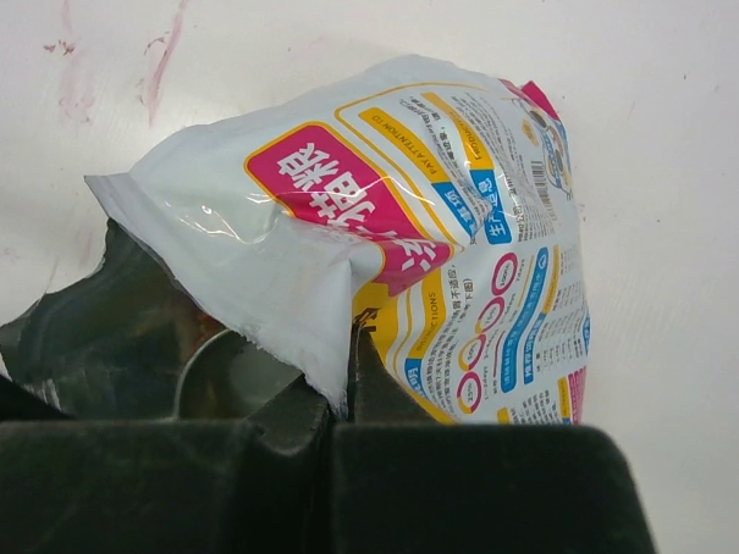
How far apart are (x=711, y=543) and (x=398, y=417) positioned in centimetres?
47.2

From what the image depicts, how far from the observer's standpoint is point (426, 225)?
0.169 metres

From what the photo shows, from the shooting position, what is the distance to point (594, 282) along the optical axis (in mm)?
397

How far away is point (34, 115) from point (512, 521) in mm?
492

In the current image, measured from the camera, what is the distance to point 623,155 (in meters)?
0.396

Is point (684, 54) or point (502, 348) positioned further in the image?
point (684, 54)

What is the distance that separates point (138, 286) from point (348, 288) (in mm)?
83

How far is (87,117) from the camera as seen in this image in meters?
0.398

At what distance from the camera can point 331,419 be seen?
0.086 meters

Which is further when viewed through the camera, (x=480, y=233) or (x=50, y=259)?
(x=50, y=259)

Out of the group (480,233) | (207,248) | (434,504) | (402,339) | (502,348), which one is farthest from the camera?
(502,348)

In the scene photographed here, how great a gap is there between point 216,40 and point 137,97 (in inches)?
3.20

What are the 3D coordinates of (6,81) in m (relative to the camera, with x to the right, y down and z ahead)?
(-0.304, -0.164, 0.398)

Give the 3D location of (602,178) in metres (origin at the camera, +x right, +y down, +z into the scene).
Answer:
(0.194, -0.082, 0.396)

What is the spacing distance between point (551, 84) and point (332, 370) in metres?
0.375

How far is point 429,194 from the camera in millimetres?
172

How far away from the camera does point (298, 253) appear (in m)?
0.137

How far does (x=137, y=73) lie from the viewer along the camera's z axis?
0.397 m

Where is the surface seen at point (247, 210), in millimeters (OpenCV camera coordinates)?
(-37, -20, 147)

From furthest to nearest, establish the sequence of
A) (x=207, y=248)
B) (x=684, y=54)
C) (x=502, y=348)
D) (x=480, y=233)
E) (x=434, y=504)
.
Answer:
(x=684, y=54)
(x=502, y=348)
(x=480, y=233)
(x=207, y=248)
(x=434, y=504)

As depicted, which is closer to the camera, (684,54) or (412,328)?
(412,328)

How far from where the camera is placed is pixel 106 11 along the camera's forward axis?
0.397 metres

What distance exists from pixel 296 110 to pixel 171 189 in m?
0.061
